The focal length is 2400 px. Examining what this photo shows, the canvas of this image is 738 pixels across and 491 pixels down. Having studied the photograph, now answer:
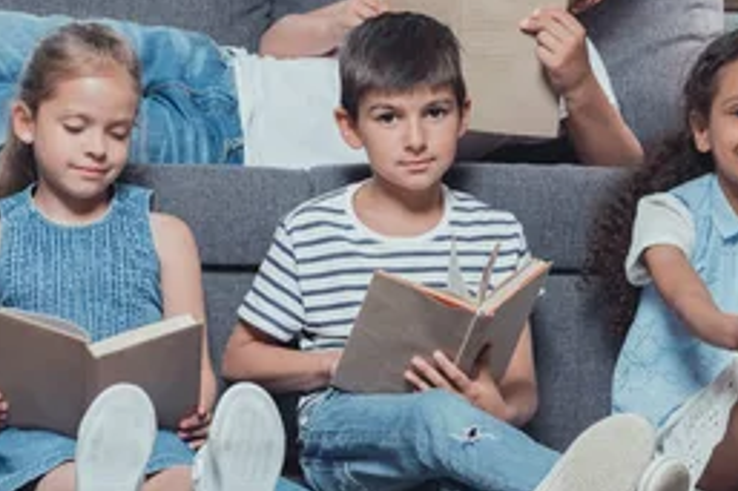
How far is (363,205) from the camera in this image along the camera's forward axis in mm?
3066

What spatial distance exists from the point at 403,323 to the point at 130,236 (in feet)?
1.41

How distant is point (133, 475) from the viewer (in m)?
2.56

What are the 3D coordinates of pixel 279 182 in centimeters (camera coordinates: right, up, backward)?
(-12, 9, -326)

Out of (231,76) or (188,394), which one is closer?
(188,394)

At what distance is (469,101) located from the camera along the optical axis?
3101 millimetres

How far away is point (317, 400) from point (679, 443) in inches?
17.7

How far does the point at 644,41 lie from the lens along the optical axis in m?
3.71

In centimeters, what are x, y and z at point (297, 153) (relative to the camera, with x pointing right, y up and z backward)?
(-10, 13, -347)

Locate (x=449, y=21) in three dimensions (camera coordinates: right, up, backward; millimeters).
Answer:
(108, 301, -3218)

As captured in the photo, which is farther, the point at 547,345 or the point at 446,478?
the point at 547,345

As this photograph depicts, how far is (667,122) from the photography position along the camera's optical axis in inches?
144

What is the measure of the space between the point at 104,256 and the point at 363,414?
0.39 meters

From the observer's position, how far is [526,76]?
326 cm

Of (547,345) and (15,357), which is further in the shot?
(547,345)

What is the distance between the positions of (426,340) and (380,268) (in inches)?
10.0

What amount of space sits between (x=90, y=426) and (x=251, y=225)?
0.77 m

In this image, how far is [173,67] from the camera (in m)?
3.50

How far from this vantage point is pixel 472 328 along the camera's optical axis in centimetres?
276

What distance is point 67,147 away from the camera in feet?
9.59

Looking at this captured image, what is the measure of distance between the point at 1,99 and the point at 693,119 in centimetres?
96
